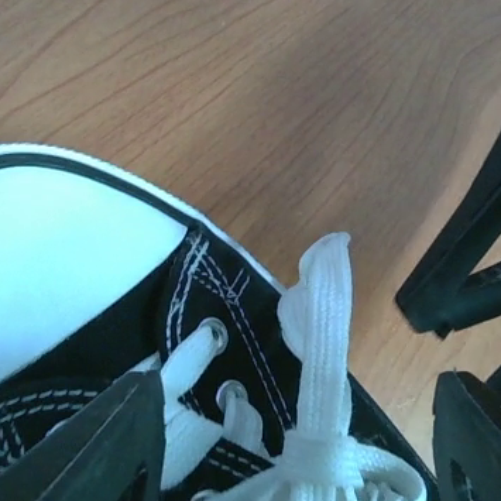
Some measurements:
how long is the thing, the knot
Measure in millimeters. Return JSON. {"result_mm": 16}
Quick one: depth of the shoe? Measure in millimeters. Return JSON. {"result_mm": 124}
